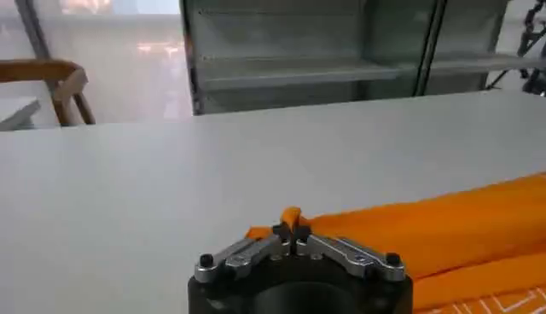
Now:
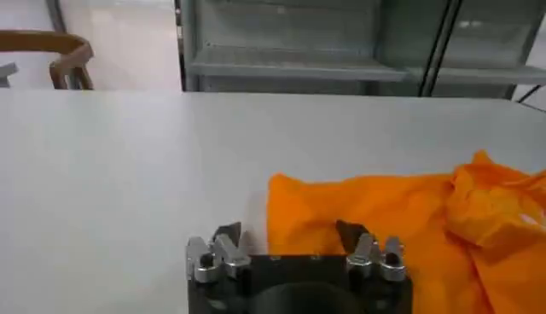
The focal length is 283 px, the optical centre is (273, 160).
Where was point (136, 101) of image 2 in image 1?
[195, 127]
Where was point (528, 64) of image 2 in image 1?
[497, 50]
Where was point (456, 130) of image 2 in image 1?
[493, 124]
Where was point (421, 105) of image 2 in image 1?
[446, 102]
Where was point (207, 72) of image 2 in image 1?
[215, 87]
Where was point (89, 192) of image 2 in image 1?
[231, 225]
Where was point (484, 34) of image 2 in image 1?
[458, 27]
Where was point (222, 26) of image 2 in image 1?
[216, 39]
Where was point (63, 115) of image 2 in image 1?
[138, 150]
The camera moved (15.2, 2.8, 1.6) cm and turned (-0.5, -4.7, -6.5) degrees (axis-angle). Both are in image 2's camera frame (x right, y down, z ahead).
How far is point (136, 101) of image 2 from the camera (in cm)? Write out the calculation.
In image 1: (195, 127)
Lens distortion: small
Without the rotation = (195, 127) rotated by (0.5, 4.7, 6.5) degrees = (224, 118)
Shift in x = 224 − 136 = 88 px
Pixels from centre = 224 − 273 = -49 px
Depth = (focal length × move right − pixels from centre × move ahead) / shift = (283 × 15.2 − (-49) × 1.6) / 88 = (4301.6 − (-78.4)) / 88 = 4380 / 88 = 49.8 cm
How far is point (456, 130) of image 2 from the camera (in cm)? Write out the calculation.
In image 1: (493, 124)
Lens distortion: small
Without the rotation = (493, 124) rotated by (0.5, 4.7, 6.5) degrees = (536, 147)
Shift in x = 536 − 456 = 80 px
Pixels from centre = 536 − 273 = 263 px
Depth = (focal length × move right − pixels from centre × move ahead) / shift = (283 × 15.2 − 263 × 1.6) / 80 = (4301.6 − 420.8) / 80 = 3880.8 / 80 = 48.5 cm
